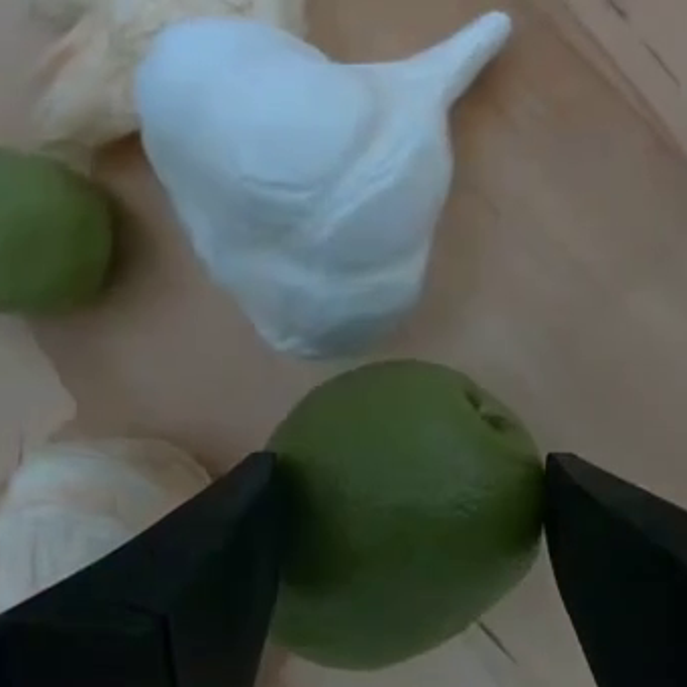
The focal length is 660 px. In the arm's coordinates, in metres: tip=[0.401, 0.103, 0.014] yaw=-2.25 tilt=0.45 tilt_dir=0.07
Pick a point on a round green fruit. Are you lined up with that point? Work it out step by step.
Round green fruit: at (407, 508)
Spot straight below the gripper: (420, 478)
Offset right in the picture ~ 0.001 m
Offset up in the picture ~ 0.000 m
Picture right, in the arm's axes = (cos(yaw), sin(yaw)) = (cos(-2.25), sin(-2.25)) = (-0.628, -0.778)
Picture up, in the arm's axes = (-sin(yaw), cos(yaw)) = (0.778, -0.628)
Move = offset right * picture right + offset up * picture up = 0.001 * (-0.628, -0.778) + 0.000 * (0.778, -0.628) = (-0.001, -0.001) m
Target = tip + move = (0.401, 0.103) + (-0.001, -0.001) = (0.400, 0.102) m
Length of the move = sqrt((-0.001)**2 + (-0.001)**2) = 0.001 m
Lined up (within 0.02 m)? 0.001 < 0.02, so yes
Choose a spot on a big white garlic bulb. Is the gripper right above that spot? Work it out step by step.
Big white garlic bulb: at (302, 172)
Spot straight below the gripper: (420, 478)
Offset right in the picture ~ -0.013 m
Offset up in the picture ~ 0.047 m
Picture right, in the arm's axes = (cos(yaw), sin(yaw)) = (cos(-2.25), sin(-2.25)) = (-0.628, -0.778)
Picture up, in the arm's axes = (-sin(yaw), cos(yaw)) = (0.778, -0.628)
Move = offset right * picture right + offset up * picture up = -0.013 * (-0.628, -0.778) + 0.047 * (0.778, -0.628) = (0.045, -0.019) m
Target = tip + move = (0.401, 0.103) + (0.045, -0.019) = (0.446, 0.084) m
Length of the move = sqrt(0.045**2 + (-0.019)**2) = 0.049 m
Lined up (within 0.02 m)? 0.049 >= 0.02, so no
